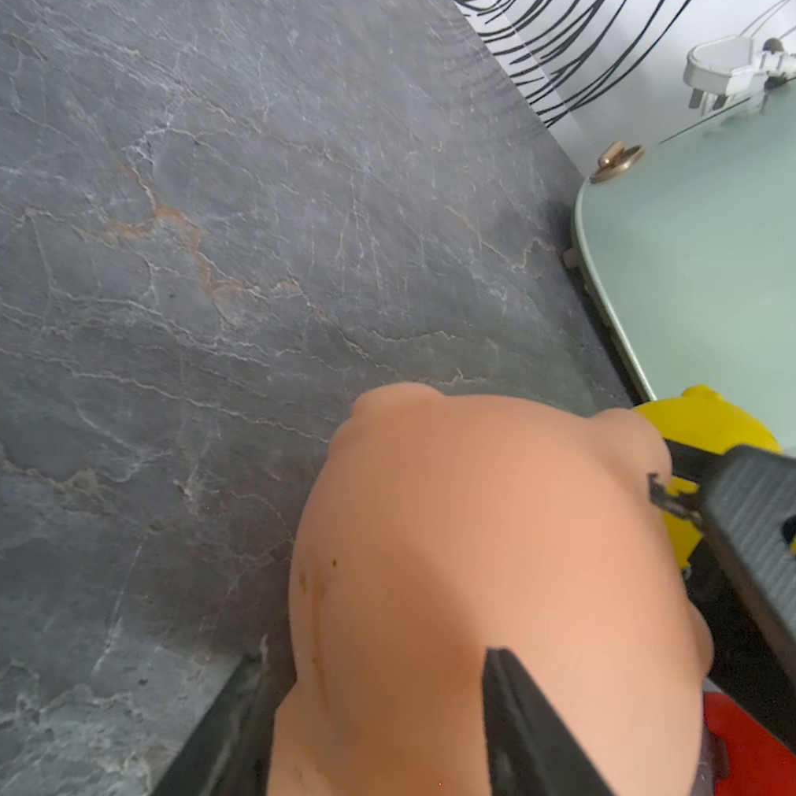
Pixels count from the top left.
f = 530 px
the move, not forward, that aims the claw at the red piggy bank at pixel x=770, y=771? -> right by 24.2cm; down by 26.5cm
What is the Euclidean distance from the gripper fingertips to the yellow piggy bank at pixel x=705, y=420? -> 24.5cm
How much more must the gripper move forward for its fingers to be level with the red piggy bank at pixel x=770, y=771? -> 12.1cm
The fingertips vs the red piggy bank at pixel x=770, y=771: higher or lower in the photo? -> higher
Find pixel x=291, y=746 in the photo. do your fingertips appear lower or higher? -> higher
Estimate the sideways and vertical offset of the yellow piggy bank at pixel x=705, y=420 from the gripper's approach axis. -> right by 16.9cm; down by 5.7cm
